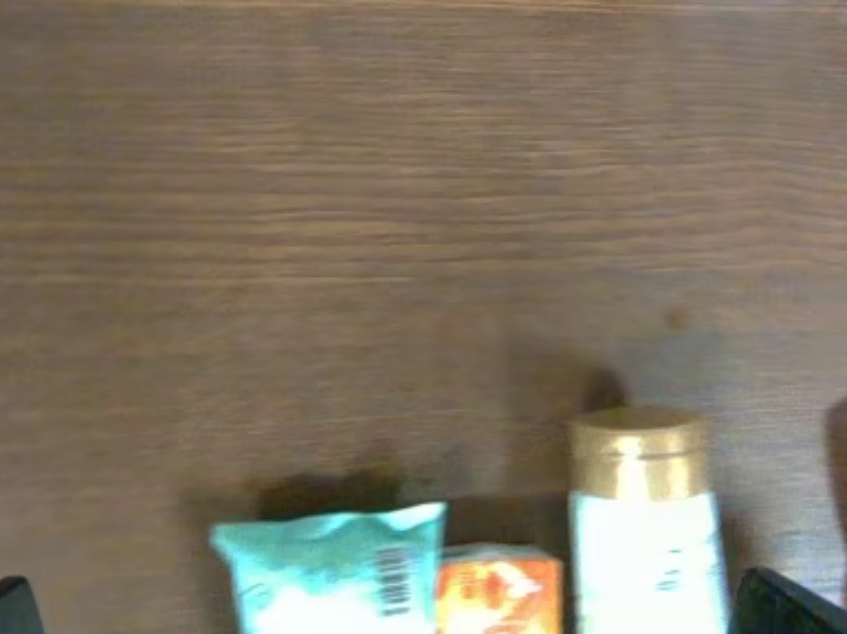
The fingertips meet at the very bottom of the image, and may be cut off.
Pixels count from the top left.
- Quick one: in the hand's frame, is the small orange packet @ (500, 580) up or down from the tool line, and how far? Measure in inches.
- 4.6 inches down
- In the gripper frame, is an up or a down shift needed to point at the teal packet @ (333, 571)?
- Down
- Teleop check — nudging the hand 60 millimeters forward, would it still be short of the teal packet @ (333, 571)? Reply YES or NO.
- YES
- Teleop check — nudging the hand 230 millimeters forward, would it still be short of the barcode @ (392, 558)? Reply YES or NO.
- NO
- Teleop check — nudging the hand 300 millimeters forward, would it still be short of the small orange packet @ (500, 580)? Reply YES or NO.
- NO
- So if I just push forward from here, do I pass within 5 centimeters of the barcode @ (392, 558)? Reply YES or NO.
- NO
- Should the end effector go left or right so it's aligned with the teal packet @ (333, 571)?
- Left
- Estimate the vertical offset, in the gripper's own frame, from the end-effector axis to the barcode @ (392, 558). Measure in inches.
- 4.0 inches down
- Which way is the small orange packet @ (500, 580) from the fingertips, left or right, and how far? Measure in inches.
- 1.6 inches to the right
